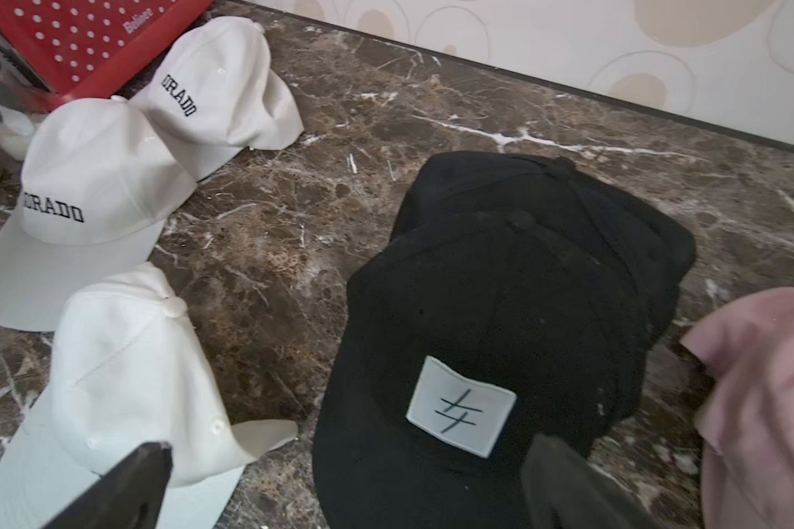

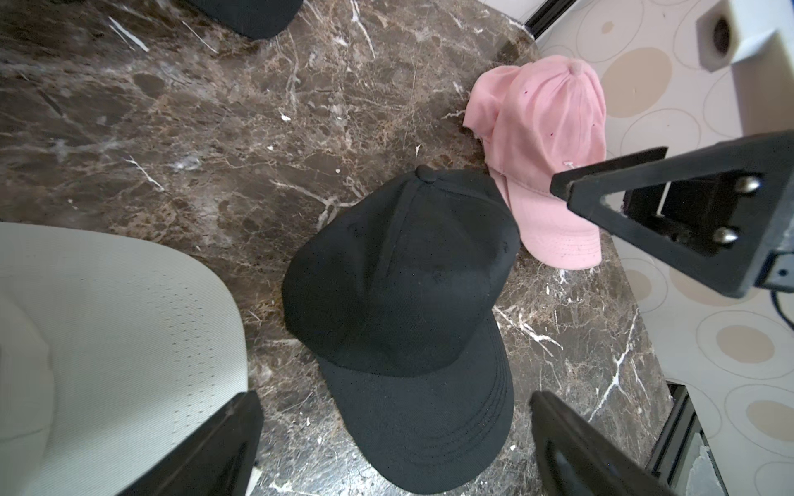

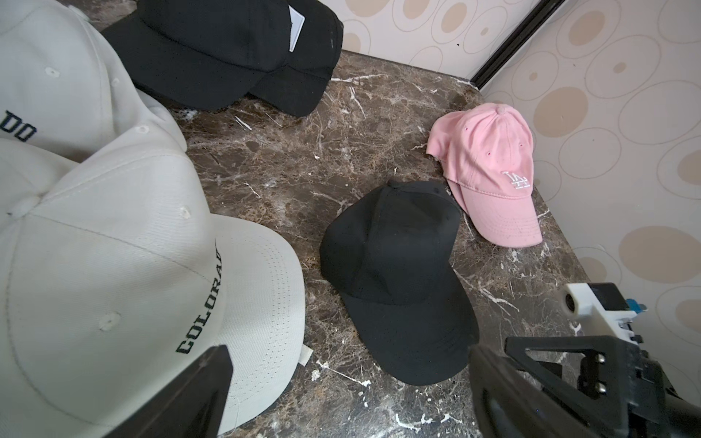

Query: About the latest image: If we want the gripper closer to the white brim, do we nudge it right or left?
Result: left
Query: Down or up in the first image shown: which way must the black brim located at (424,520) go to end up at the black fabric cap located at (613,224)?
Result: up
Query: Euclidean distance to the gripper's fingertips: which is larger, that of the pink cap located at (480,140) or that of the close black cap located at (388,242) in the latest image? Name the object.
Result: pink cap
